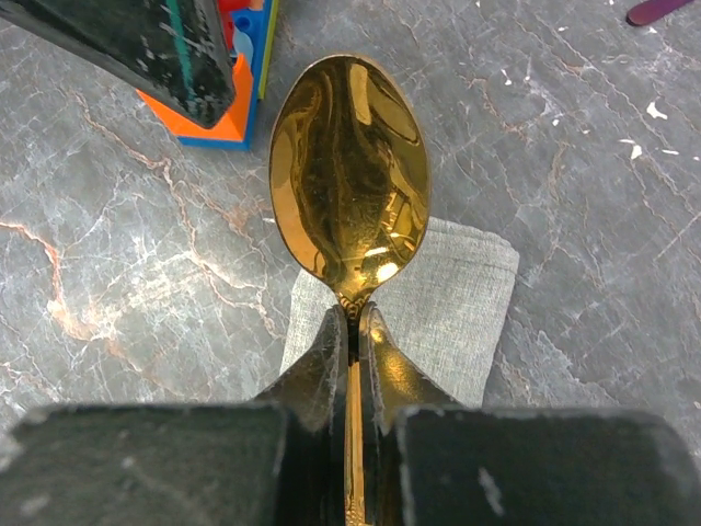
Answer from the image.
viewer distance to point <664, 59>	24.1 cm
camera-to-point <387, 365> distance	9.6 cm
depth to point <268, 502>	3.2 cm
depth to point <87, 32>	10.5 cm
